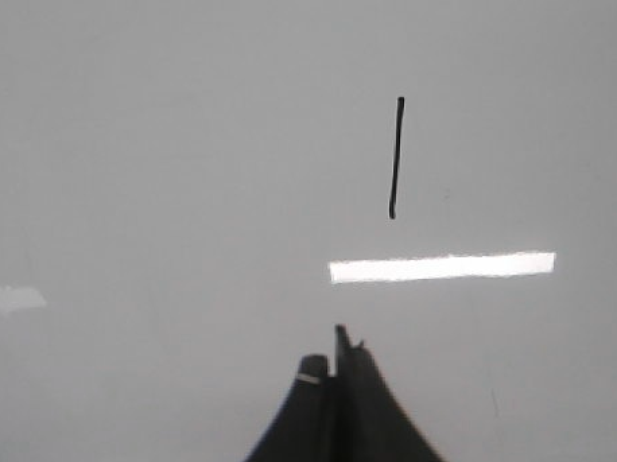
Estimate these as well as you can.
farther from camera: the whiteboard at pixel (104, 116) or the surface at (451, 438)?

The whiteboard at pixel (104, 116), it's more distant.

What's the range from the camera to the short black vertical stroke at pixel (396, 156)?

Somewhere near 37.8 cm.

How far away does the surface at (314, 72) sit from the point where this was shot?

About 39.2 cm from the camera.

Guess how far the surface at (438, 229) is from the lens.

About 36.8 cm from the camera.

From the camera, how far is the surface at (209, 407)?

The camera is 36.8 cm from the surface at (209, 407).

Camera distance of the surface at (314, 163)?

It's roughly 38.3 cm from the lens.

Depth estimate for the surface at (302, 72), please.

It's about 39.3 cm away.

